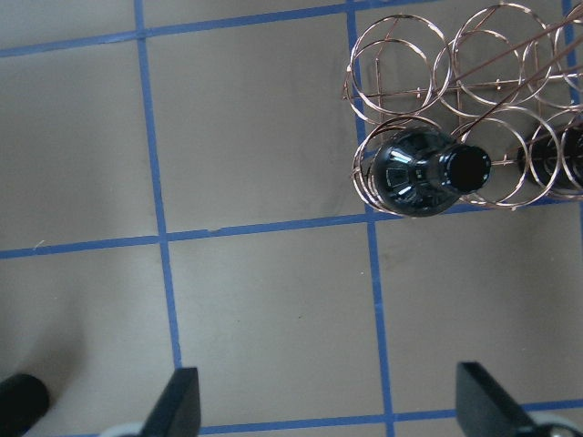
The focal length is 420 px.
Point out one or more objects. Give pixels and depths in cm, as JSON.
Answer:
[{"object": "basketed bottle", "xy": [424, 174], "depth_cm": 27.8}]

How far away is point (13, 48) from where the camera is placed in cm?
49.5

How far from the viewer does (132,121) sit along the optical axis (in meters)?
0.491

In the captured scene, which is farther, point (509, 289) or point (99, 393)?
point (99, 393)

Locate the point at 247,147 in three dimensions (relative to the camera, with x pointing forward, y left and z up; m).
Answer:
(0.485, 0.057, 0.079)

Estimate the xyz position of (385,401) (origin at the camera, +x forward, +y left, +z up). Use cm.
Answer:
(49.3, -10.4, -21.8)

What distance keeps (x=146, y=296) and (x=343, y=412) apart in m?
0.272

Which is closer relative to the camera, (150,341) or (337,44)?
(337,44)

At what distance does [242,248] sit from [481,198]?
0.272 meters

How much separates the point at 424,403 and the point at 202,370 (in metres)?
0.263

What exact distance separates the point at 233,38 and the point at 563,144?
0.353 m

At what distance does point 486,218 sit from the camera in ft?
1.554

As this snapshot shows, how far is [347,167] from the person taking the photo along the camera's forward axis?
480 millimetres

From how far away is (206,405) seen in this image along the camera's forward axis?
506mm

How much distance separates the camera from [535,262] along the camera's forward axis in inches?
18.63

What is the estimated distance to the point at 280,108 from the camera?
18.92 inches

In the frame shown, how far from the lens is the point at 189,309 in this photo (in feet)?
1.641
